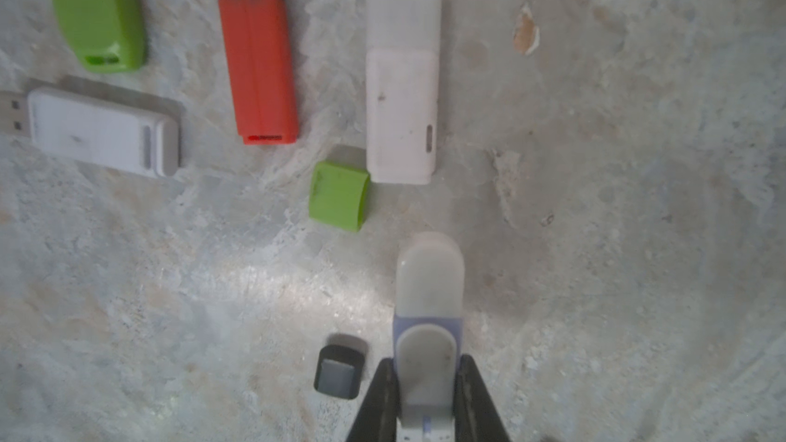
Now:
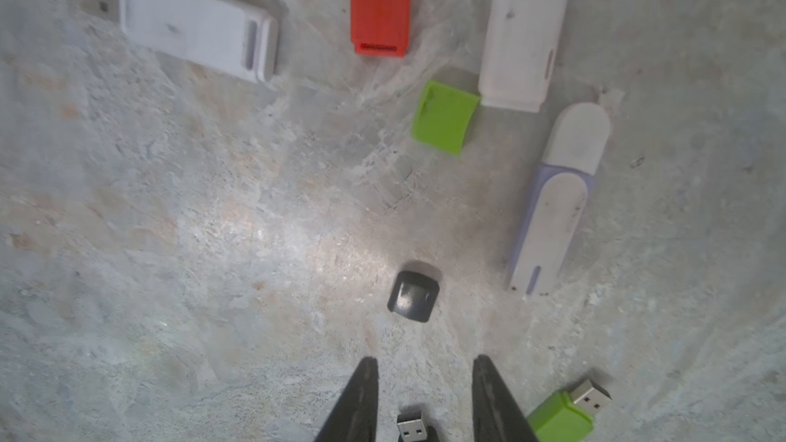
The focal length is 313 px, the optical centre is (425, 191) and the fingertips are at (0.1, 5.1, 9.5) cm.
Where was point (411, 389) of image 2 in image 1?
out of view
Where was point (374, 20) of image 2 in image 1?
[256, 115]
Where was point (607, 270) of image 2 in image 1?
[539, 332]
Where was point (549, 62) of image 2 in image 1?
[429, 137]
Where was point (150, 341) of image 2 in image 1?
[93, 429]
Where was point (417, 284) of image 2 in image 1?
[339, 360]
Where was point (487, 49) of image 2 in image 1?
[368, 130]
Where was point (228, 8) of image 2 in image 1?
[124, 117]
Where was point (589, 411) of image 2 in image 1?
out of view
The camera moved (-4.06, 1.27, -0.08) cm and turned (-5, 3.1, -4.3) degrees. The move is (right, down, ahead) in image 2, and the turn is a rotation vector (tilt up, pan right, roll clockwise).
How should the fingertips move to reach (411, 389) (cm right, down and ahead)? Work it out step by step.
Match in image 1: out of view, so can't triangulate
Depth by eye ~ 14.7 cm
Right of the camera ~ -0.6 cm
Down from the camera ~ 8.6 cm
Offset = (right, down, depth) - fingertips = (-0.6, 8.6, 14.7) - (0.1, 5.1, 9.5) = (-0.7, 3.5, 5.2) cm
Is that point where the fingertips would close? no
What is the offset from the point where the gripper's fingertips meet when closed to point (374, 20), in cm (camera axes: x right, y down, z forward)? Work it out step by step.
Match in image 1: (256, 115)
Lens distortion: small
Without the rotation = (256, 115) rotated by (5, -3.1, 4.3) degrees = (236, 68)
Disparity in x = 236 - 374 = -138 px
Pixels from centre = 236 - 425 = -189 px
Depth = (focal length * move right - pixels from centre * move ahead) / disparity = (313 * (-4.06) - (-189) * (-0.08)) / (-138) = (-1270.78 - 15.12) / (-138) = -1285.9 / (-138) = 9.3 cm
Right of the camera ~ -1.5 cm
Down from the camera ~ -4.8 cm
Offset = (right, down, depth) - fingertips = (-1.5, -4.8, 9.3) - (0.1, 5.1, 9.5) = (-1.6, -9.9, -0.2) cm
Is that point where the fingertips would close? no
